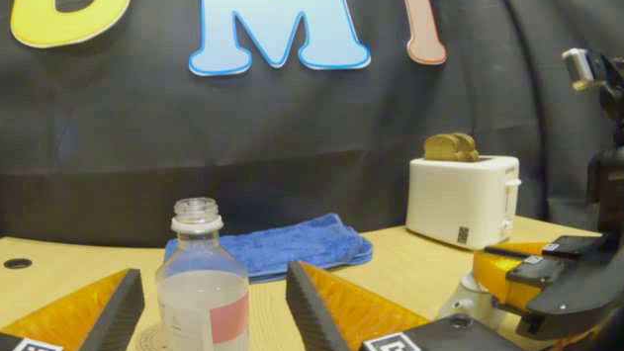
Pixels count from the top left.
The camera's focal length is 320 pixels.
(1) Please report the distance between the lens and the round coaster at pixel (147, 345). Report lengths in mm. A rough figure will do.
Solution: 265mm
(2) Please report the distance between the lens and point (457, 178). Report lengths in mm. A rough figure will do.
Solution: 527mm
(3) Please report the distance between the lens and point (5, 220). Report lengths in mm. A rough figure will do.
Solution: 451mm
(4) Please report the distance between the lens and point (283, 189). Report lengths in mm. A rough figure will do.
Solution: 623mm
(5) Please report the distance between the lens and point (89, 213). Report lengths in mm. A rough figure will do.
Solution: 516mm
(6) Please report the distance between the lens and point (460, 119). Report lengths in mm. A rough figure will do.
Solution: 739mm
